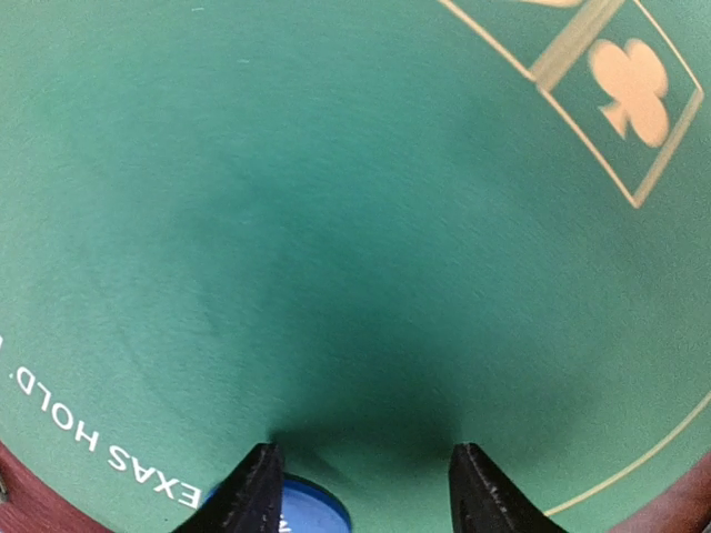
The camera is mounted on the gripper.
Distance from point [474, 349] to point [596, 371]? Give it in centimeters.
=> 4.3 cm
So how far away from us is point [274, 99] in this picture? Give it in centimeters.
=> 7.9 cm
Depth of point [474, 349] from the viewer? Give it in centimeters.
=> 9.1 cm
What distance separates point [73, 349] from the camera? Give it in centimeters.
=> 8.7 cm
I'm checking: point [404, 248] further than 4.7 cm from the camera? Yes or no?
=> yes
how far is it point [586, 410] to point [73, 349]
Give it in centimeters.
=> 15.7 cm
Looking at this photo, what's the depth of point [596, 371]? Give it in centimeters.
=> 9.5 cm
